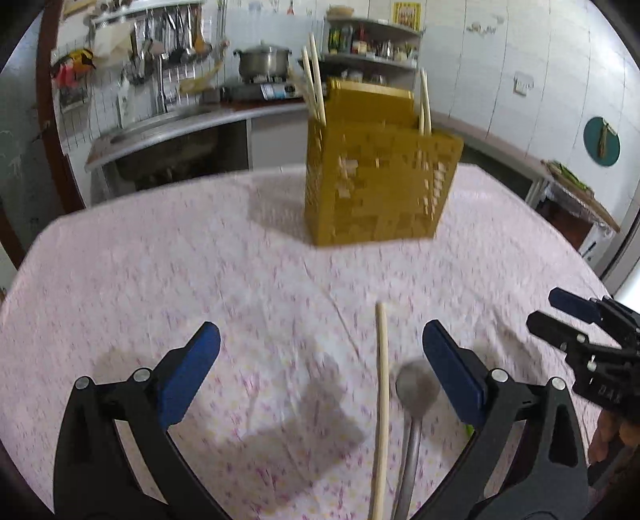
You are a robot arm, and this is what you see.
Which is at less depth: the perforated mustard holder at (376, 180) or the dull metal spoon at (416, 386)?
The dull metal spoon.

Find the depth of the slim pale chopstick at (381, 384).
15.5 cm.

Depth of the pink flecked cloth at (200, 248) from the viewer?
24.2 cm.

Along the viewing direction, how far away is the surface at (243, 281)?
21.6 cm.

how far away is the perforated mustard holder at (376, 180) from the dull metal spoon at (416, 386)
18.0 cm.

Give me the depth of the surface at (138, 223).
26.8 cm.

